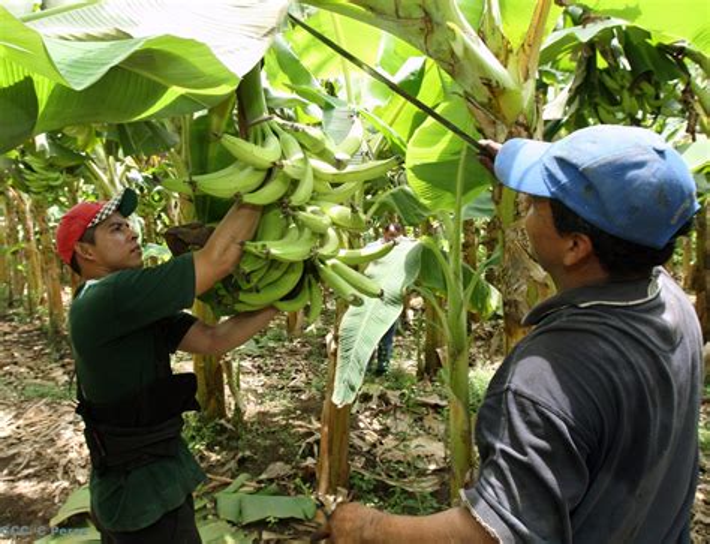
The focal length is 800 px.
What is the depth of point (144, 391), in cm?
207.4
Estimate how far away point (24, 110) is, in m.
1.58
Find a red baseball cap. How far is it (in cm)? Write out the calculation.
Location: (90, 219)
Edge pixels: (57, 242), (134, 191)
Size in the image = √((134 − 57)² + (242 − 191)²) = 92 px
Actual size ≈ 24.1 cm
Depth = focal length × actual size / size in the image = 800 × 24.1 / 92 = 209.6 cm
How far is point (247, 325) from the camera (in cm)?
198.4
